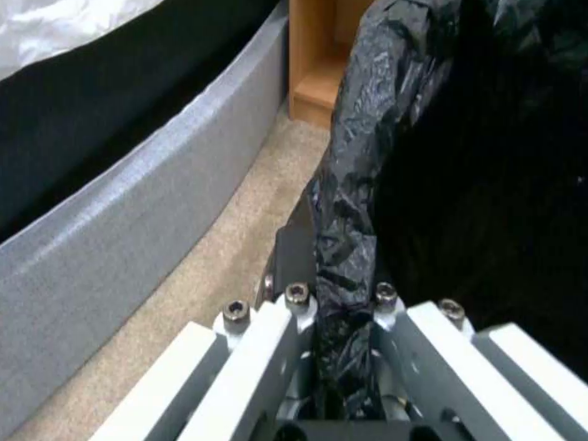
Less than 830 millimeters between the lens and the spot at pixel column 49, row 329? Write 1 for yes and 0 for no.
1
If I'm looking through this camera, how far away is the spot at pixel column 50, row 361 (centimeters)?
about 41 centimeters
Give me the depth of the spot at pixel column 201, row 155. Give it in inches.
about 21 inches
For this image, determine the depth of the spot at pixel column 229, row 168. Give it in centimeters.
about 63 centimeters
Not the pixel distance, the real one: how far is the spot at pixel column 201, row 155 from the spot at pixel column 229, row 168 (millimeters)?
about 96 millimeters
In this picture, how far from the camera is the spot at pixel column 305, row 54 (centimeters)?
about 80 centimeters
